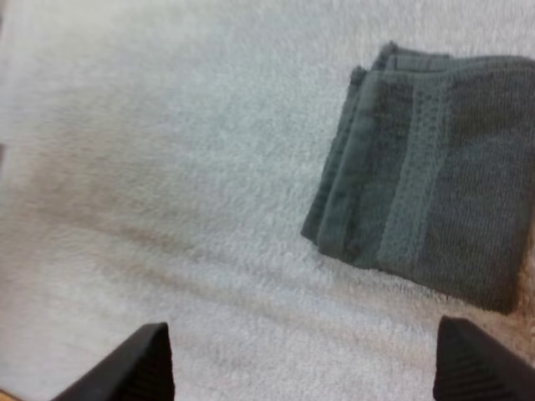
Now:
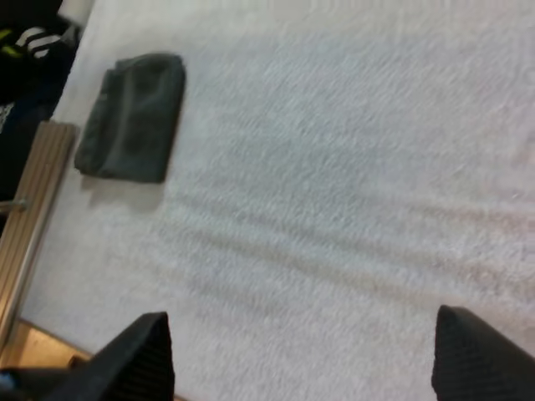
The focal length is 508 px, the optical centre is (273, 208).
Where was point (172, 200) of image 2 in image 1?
[116, 232]
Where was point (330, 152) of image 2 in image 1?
[295, 180]
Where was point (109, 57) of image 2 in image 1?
[30, 60]
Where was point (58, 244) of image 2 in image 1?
out of view
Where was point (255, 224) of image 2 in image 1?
[214, 263]
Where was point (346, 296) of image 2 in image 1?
[323, 349]
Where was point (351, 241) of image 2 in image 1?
[325, 286]
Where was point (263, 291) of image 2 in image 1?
[229, 342]
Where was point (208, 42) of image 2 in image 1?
[145, 45]
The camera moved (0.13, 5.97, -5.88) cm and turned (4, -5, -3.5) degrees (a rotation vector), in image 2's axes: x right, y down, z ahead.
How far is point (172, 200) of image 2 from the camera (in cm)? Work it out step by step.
Match in image 1: (116, 232)
Lens distortion: small
Without the rotation = (116, 232) rotated by (-4, 5, 3.5) degrees = (161, 259)
Disparity in y = 259 - 200 = 59 px
Pixels from centre = 259 - 208 = 51 px
Depth = (focal length · move down - pixels from centre · move ahead) / disparity = (508 · 5.97 - 51 · (-5.88)) / 59 = (3032.76 - (-299.88)) / 59 = 3332.64 / 59 = 56.5 cm
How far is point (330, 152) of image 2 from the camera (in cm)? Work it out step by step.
Match in image 1: (295, 180)
Lens distortion: small
Without the rotation = (295, 180) rotated by (-4, 5, 3.5) degrees = (340, 218)
Disparity in y = 218 - 152 = 66 px
Pixels from centre = 218 - 208 = 10 px
Depth = (focal length · move down - pixels from centre · move ahead) / disparity = (508 · 5.97 - 10 · (-5.88)) / 66 = (3032.76 - (-58.8)) / 66 = 3091.56 / 66 = 46.8 cm
